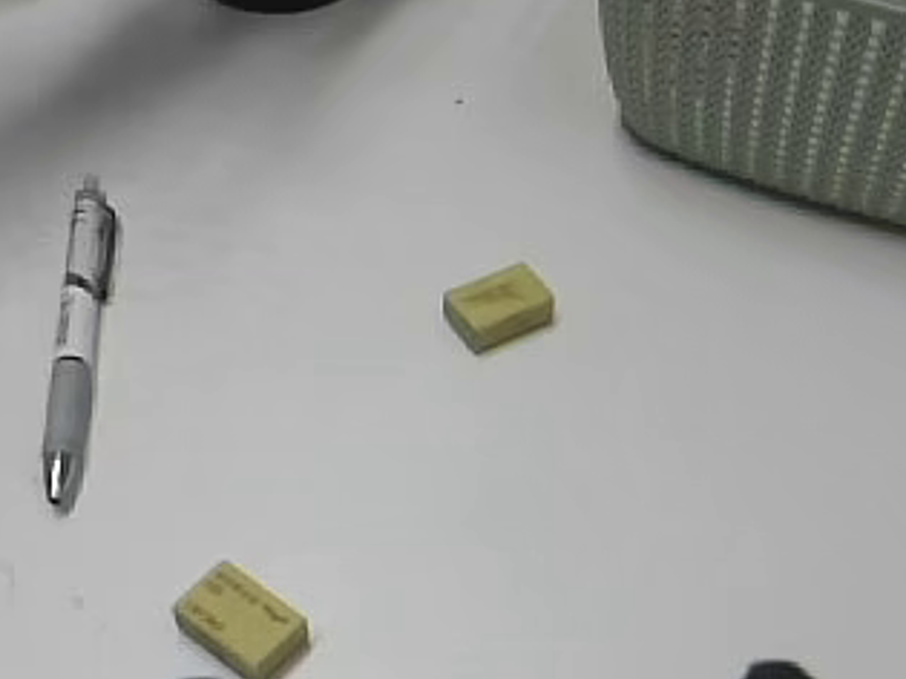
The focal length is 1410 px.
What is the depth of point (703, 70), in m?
0.480
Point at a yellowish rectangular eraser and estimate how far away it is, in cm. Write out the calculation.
Location: (507, 303)
Opposite edges: (454, 326), (547, 288)
Size in pixels = sqrt((547 - 454)**2 + (326 - 288)**2) = 100 px
Actual size ~ 3.4 cm
Depth = focal length * actual size / size in pixels = 1410 * 3.4 / 100 = 47.9 cm
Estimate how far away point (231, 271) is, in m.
0.483
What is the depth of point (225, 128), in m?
0.532
